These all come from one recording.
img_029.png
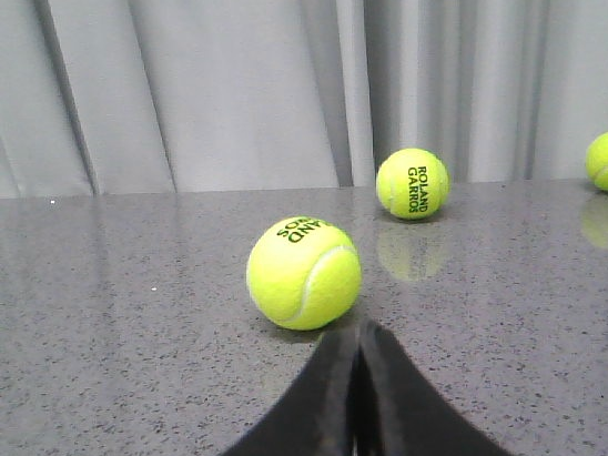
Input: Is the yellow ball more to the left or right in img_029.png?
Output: right
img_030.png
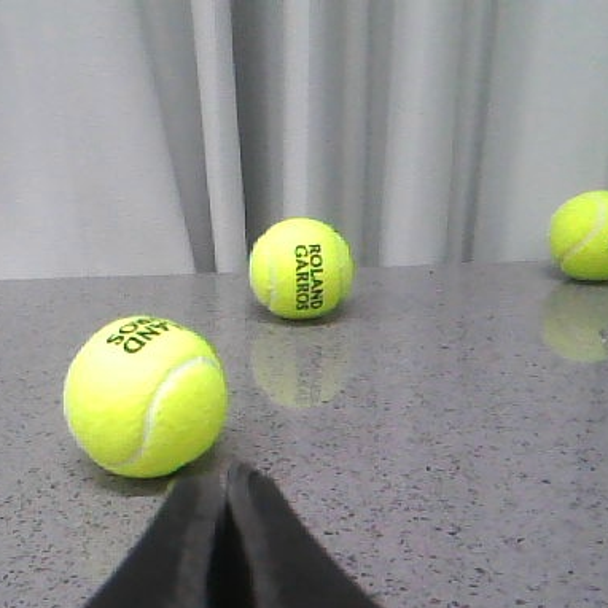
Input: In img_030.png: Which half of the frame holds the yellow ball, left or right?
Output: left
